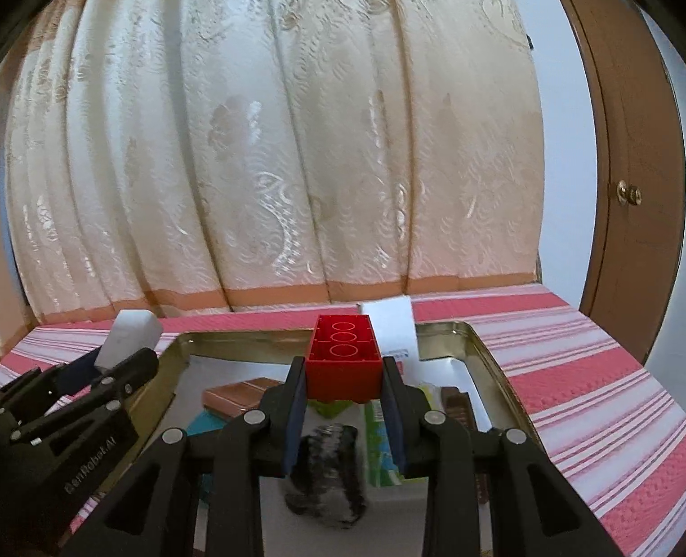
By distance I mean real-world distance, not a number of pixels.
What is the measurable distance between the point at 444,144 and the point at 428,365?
0.262 metres

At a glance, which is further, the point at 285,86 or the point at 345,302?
the point at 345,302

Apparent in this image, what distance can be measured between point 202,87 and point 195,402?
1.264 ft

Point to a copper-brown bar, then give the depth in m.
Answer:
(240, 395), 0.166 m

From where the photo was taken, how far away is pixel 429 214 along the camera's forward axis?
343mm

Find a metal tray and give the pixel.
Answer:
(486, 347)

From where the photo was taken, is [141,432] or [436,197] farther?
[436,197]

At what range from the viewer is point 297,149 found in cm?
31.0

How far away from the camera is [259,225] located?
34.9cm

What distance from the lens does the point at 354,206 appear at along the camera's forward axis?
1.160 ft

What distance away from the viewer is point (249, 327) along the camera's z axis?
13.87 inches

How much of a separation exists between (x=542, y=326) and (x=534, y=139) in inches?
10.51

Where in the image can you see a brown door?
(630, 196)

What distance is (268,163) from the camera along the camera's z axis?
1.027 ft

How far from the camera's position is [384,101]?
288 mm

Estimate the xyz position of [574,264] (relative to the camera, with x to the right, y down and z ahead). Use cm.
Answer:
(52.8, -4.0, 46.7)

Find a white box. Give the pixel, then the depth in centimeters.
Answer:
(389,329), 21.2 centimeters

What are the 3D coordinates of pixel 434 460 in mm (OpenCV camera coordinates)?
(25, 50, 61)

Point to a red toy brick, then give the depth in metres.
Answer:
[342,356], 0.116 metres

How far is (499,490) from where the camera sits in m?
0.050

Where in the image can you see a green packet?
(381, 441)

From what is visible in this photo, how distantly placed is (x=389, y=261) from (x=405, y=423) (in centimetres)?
31.8

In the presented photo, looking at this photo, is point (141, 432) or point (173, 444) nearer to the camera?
point (173, 444)
